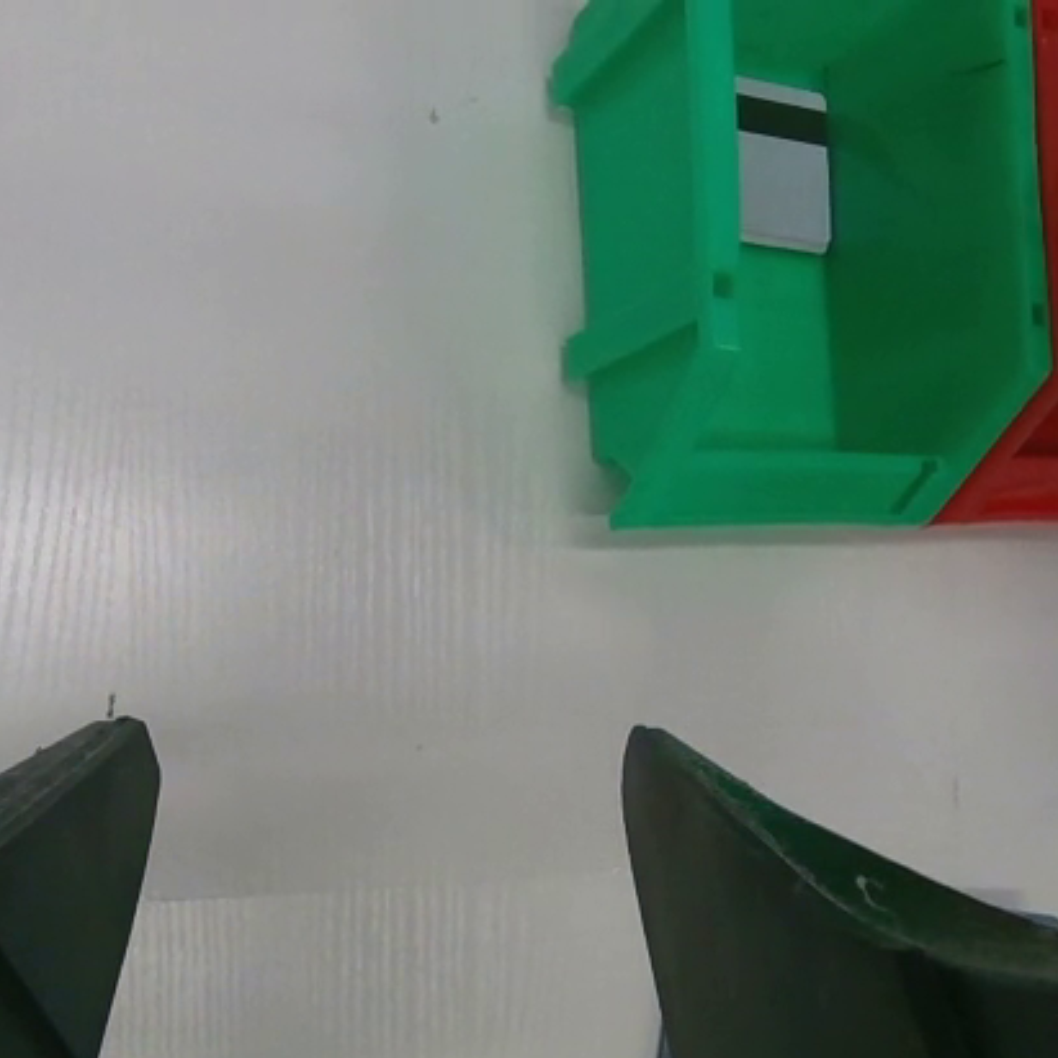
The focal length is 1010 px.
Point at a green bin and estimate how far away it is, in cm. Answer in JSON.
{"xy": [768, 384], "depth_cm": 34.9}
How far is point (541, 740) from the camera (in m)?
0.320
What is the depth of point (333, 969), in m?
0.294
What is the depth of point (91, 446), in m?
0.276
